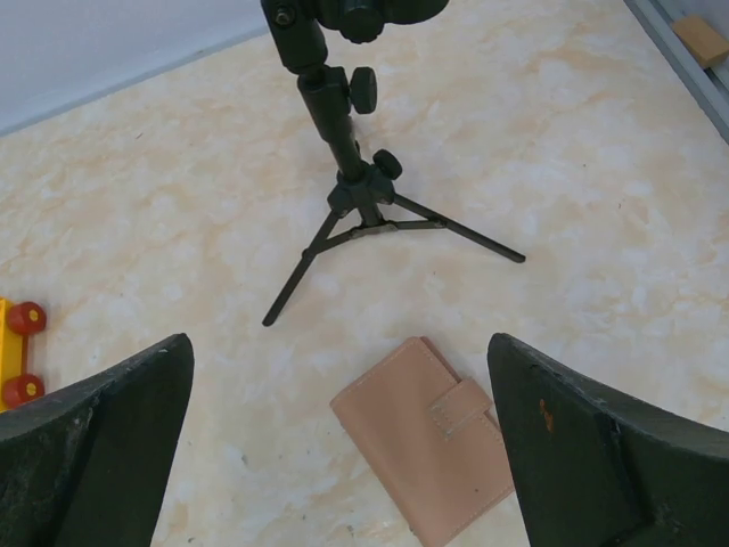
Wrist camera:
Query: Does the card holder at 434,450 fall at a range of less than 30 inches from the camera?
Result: yes
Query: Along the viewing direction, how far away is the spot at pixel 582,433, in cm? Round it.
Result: 9
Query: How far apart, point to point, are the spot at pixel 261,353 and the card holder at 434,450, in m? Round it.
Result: 0.14
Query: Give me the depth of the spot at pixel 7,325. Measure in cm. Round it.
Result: 39
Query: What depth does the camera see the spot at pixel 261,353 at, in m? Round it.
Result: 0.36
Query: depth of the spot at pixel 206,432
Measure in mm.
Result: 342
